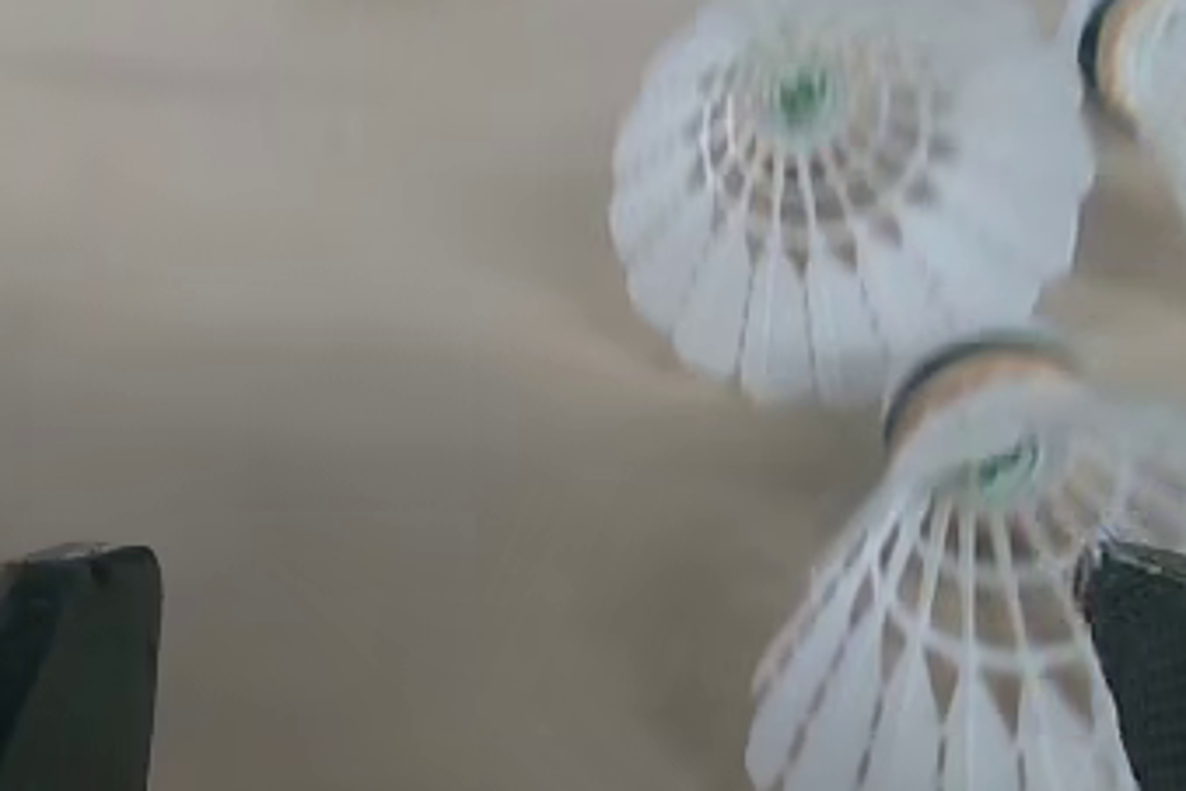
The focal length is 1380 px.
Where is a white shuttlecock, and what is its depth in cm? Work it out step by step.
Pixel: (851, 155)
Endpoints: (630, 287), (1062, 56)
Apparent size = sqrt((1062 - 630)**2 + (287 - 56)**2) = 490 px
Real size ~ 7.6 cm
Depth = focal length * real size / apparent size = 1380 * 7.6 / 490 = 21.4 cm
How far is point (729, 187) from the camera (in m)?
0.215
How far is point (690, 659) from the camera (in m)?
0.159
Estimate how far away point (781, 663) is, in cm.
15.7
